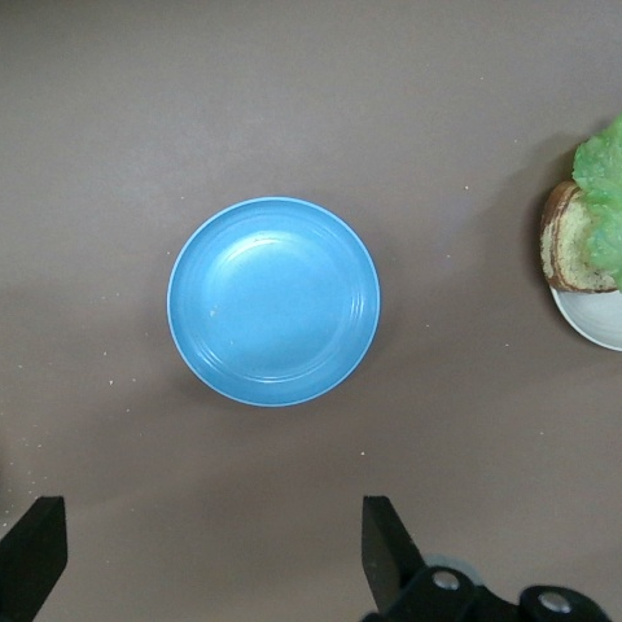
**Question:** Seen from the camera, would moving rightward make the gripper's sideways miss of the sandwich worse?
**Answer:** no

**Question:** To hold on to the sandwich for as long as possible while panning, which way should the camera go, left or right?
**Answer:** right

